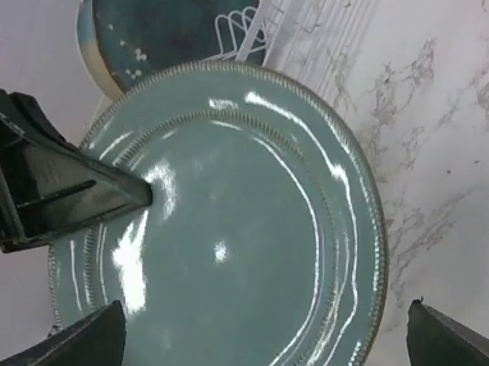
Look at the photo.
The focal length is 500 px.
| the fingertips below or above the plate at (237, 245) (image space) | below |
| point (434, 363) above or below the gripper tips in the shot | below |
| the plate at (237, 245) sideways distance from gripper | left 1.6 cm |
